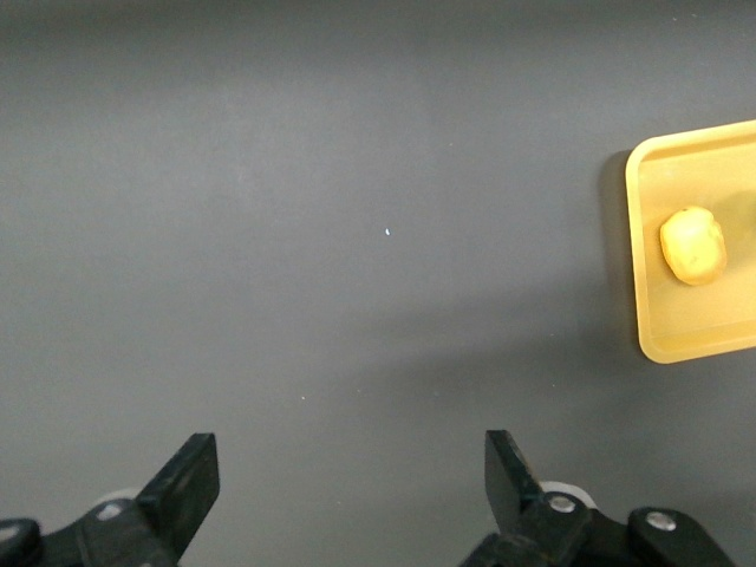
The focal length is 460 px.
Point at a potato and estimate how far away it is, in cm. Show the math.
Pixel: (693, 248)
Edge pixels: (684, 208), (703, 283)
Span in pixels = sqrt((703 - 684)^2 + (283 - 208)^2) = 77 px
Real span: about 8.9 cm
Distance = focal length * real span / span in pixels = 460 * 8.9 / 77 = 53.2 cm
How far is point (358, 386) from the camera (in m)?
0.56
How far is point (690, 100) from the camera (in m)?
0.52
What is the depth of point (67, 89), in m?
0.47
